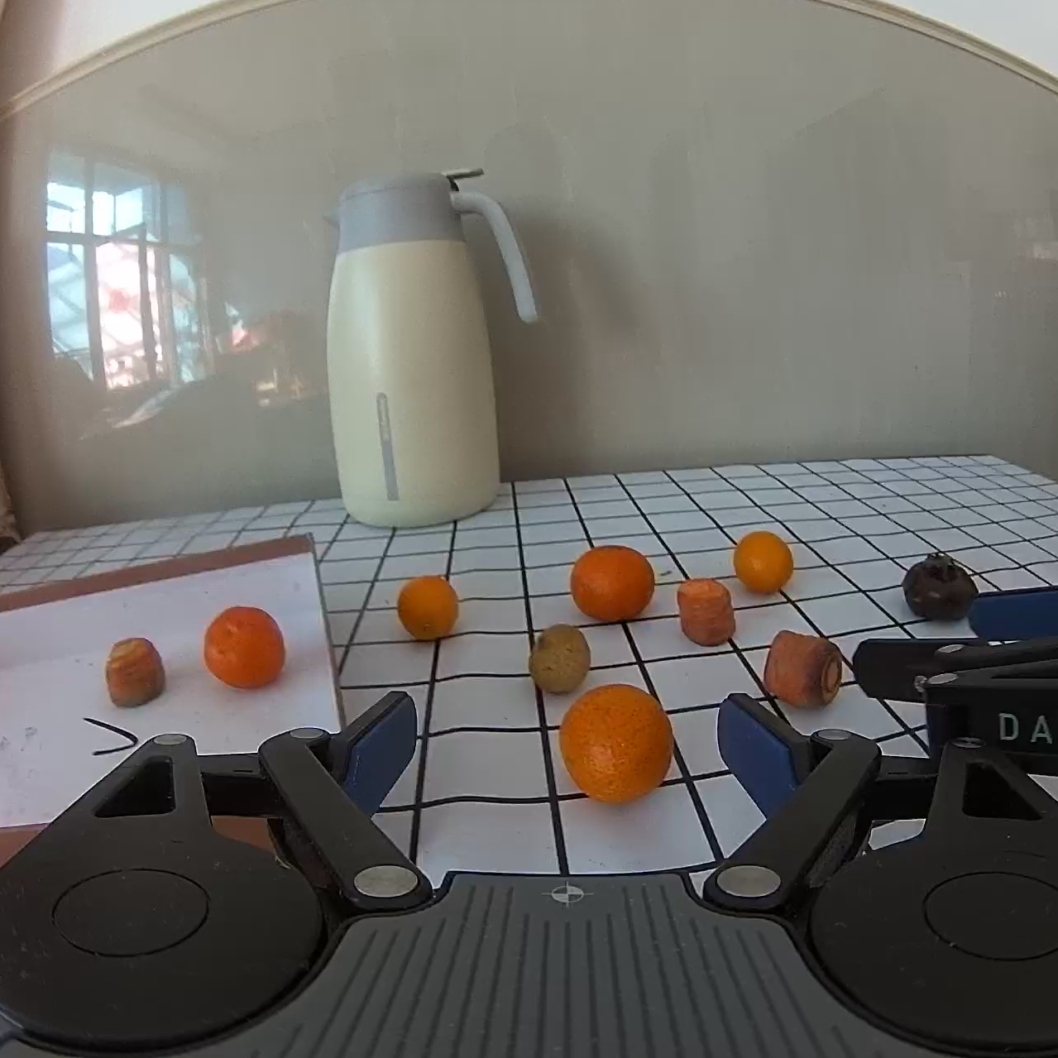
<question>To make the centring error on the brownish carrot chunk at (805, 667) worse, should the camera be rotated left or right?</question>
<answer>Left</answer>
<question>Suppose a calibration error shifted a marker from the cream thermos jug to the small orange at (616, 739). In which direction is the shift, left or right?</question>
<answer>Right</answer>
<question>To make the brownish carrot chunk as far from the camera as the cream thermos jug, which way would the brownish carrot chunk need to move, toward the camera or away from the camera?</question>
<answer>Away from the camera</answer>
<question>Sorting the cream thermos jug and the brownish carrot chunk by pixel x in descending order, which comes first, the brownish carrot chunk or the cream thermos jug?</question>
<answer>The brownish carrot chunk</answer>
